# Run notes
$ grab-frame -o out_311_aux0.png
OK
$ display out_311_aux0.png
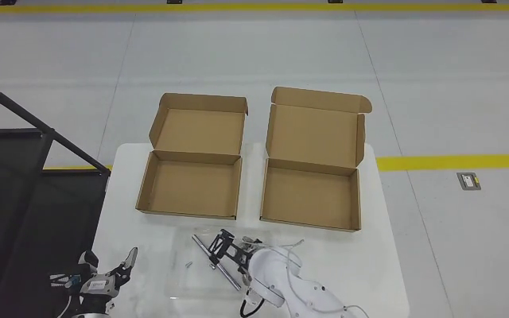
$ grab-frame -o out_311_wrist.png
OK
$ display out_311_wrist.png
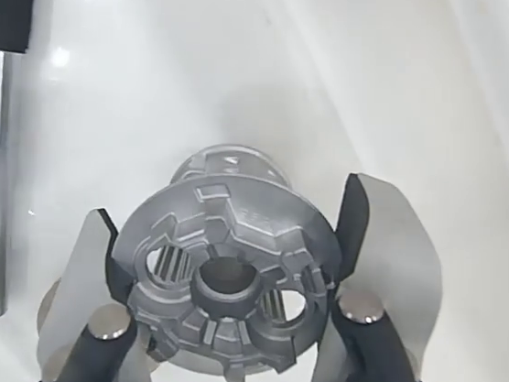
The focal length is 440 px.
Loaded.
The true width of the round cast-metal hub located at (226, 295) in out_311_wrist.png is 2 inches.
